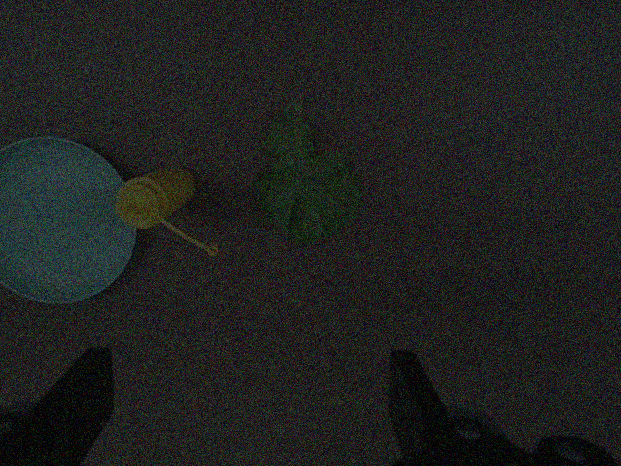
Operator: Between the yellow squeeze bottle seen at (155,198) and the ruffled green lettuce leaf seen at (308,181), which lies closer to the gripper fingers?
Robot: the yellow squeeze bottle
